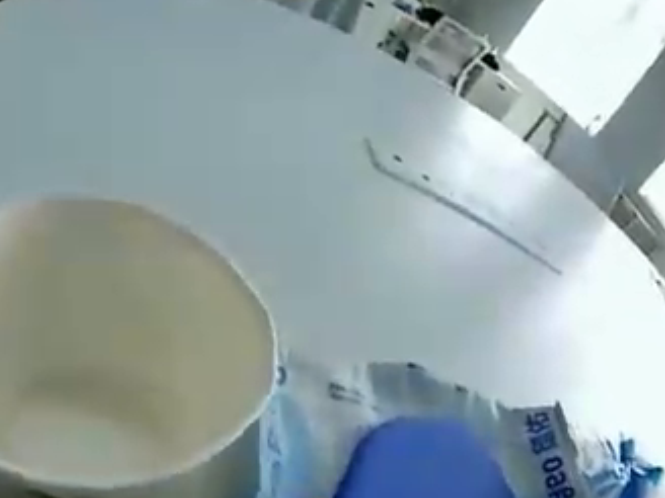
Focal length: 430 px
**Need to know the nearer one: the surface at (149, 278) or the surface at (286, 306).**
surface at (149, 278)

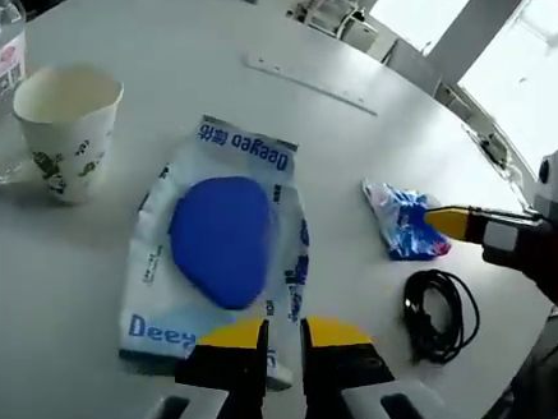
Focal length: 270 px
**Need to know the nearer one: the surface at (465, 212) or the surface at (482, 35).**
surface at (465, 212)

